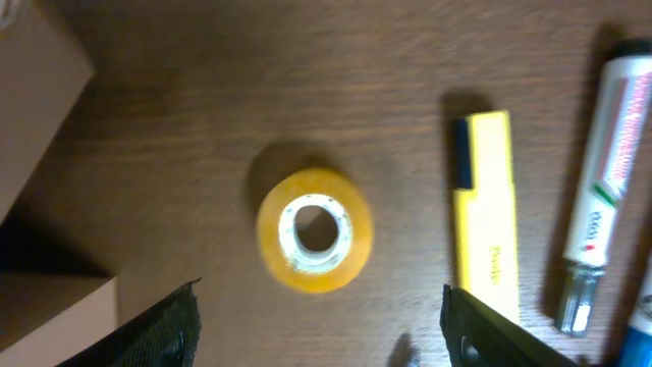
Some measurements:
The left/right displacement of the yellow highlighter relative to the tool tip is 7.2 centimeters right.
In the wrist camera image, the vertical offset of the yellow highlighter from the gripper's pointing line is 0.4 centimeters up.
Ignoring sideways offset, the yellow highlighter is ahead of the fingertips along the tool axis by 6.1 centimeters.
